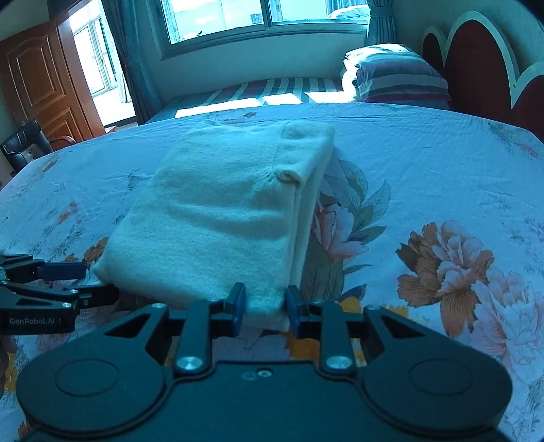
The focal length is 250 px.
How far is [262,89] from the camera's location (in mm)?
1600

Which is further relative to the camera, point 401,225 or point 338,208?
point 338,208

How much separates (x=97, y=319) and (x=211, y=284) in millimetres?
134

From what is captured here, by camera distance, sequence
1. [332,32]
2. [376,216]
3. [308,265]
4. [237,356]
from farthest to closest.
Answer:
[332,32] > [376,216] > [308,265] > [237,356]

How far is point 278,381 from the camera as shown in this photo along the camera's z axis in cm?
5.3

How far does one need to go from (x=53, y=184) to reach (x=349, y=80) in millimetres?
1415

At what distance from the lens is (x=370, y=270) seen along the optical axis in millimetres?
194

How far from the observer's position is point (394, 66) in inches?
36.66

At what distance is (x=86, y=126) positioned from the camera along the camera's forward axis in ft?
6.905

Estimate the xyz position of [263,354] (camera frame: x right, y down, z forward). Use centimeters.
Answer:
(-0.2, 8.2, 15.6)

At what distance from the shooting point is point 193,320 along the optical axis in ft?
0.268

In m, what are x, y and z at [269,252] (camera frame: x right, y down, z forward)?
(0.002, 0.015, 0.185)

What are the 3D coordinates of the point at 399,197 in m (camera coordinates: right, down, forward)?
(0.145, -0.038, 0.248)

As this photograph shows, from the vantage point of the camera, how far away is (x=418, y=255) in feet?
0.638

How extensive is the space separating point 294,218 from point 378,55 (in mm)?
1361

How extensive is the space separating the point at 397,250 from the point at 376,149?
0.185m

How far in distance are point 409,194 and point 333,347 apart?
0.798ft

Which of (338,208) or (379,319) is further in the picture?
(338,208)

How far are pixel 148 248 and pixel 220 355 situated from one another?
0.105 m

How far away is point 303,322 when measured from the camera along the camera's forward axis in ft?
0.314

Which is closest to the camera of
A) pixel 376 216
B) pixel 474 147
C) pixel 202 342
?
pixel 202 342

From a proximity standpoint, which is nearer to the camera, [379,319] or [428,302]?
[379,319]

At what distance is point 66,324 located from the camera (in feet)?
0.369
